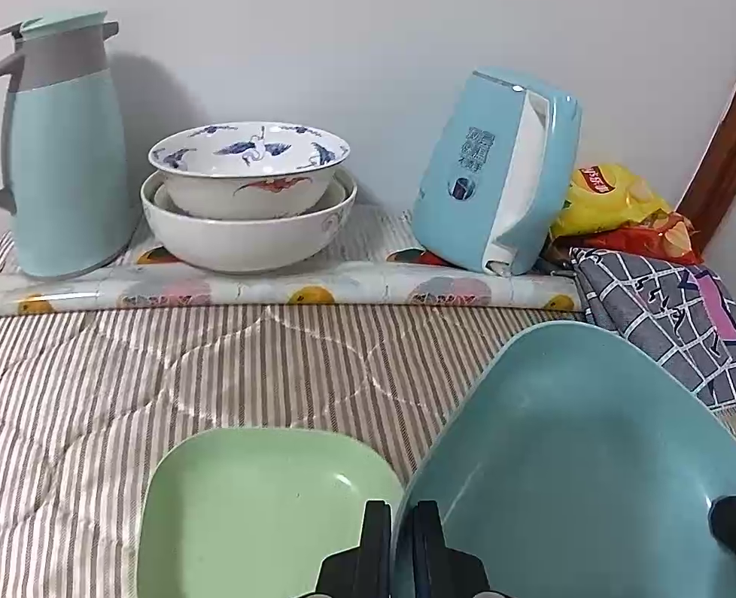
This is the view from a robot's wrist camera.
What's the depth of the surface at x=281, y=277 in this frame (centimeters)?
Roughly 39.4 cm from the viewpoint.
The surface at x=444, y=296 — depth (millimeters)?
About 414 mm.
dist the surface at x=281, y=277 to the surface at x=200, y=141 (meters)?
approx 0.184 m
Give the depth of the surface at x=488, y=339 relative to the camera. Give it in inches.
Somewhere near 15.9 in.
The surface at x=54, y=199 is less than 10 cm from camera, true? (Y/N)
N
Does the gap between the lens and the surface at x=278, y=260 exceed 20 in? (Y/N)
N
